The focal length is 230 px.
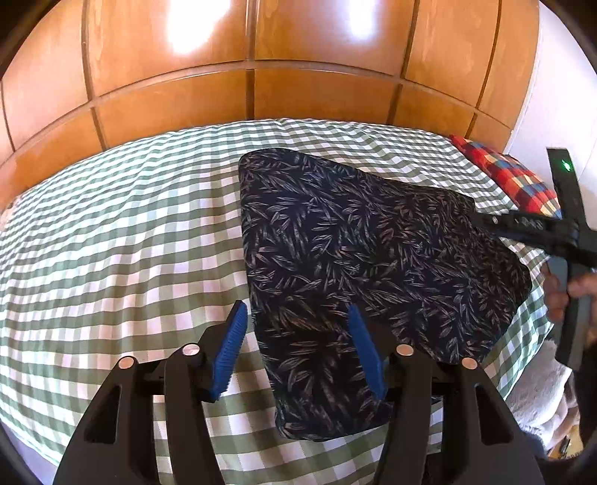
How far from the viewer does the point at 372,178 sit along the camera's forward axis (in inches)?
10.51

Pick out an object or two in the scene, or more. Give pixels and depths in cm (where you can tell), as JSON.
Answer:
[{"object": "green checked bed", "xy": [131, 243], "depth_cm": 18.8}, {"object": "red patchwork pillow", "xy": [511, 175]}]

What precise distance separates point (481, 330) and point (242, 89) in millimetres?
633

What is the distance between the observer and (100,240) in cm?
18.6

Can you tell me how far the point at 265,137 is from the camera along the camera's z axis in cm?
34.5

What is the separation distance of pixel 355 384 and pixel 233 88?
0.604m

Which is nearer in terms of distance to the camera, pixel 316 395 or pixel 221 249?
pixel 316 395

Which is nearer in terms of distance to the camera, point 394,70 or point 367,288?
point 367,288

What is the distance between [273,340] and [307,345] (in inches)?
0.78

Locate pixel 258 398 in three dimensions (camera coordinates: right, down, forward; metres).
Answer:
(-0.024, 0.091, 0.121)

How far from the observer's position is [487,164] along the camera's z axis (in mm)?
418

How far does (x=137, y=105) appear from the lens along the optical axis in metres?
0.387

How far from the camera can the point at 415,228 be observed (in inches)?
8.96

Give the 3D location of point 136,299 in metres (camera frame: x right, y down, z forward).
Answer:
(-0.131, 0.039, 0.152)

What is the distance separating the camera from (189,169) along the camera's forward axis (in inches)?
10.63

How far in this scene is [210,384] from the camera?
63 mm

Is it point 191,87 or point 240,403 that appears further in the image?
point 191,87
